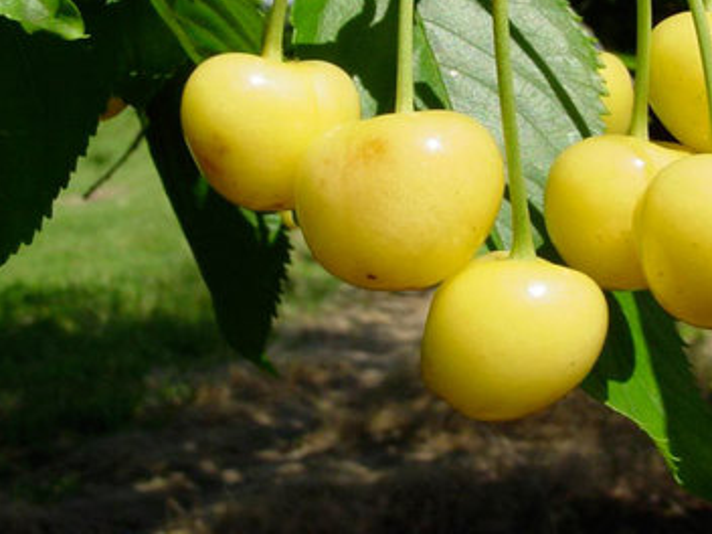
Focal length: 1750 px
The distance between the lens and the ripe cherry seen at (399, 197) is 175 mm.
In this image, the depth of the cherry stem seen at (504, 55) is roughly 178 mm.
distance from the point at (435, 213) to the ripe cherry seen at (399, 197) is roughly 4 mm
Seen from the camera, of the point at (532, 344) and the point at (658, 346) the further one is the point at (658, 346).
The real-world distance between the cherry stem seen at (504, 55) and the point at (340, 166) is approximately 20 mm.
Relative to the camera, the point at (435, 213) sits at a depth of 175 mm.
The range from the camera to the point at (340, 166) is 177 mm.
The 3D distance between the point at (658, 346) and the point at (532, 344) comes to 36 mm.
